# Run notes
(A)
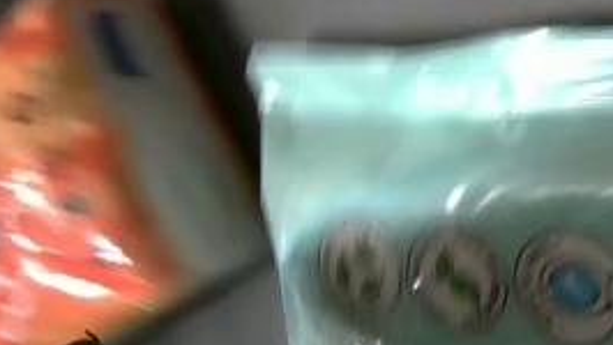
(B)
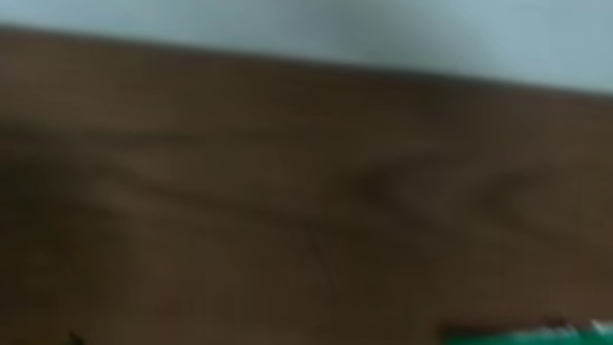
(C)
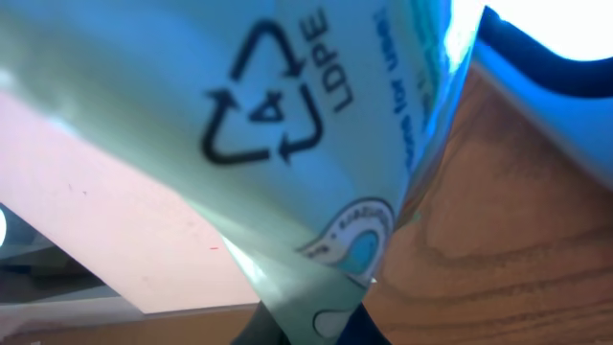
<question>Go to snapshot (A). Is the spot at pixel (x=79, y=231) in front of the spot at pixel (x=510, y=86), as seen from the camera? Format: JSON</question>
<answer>{"value": false}</answer>
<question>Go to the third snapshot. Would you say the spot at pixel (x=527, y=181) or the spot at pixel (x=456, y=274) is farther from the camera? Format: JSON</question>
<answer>{"value": "spot at pixel (x=456, y=274)"}</answer>
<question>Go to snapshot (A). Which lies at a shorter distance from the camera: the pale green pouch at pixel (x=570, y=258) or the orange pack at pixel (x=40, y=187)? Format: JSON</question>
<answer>{"value": "pale green pouch"}</answer>
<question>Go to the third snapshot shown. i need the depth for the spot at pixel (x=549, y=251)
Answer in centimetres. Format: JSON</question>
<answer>{"value_cm": 13.4}</answer>
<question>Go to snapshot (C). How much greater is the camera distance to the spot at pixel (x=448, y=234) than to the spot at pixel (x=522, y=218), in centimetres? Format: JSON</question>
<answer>{"value_cm": 5.6}</answer>
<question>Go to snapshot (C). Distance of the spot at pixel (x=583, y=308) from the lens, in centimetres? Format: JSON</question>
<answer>{"value_cm": 11.9}</answer>
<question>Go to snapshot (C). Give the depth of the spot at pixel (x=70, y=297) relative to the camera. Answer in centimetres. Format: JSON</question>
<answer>{"value_cm": 65.2}</answer>
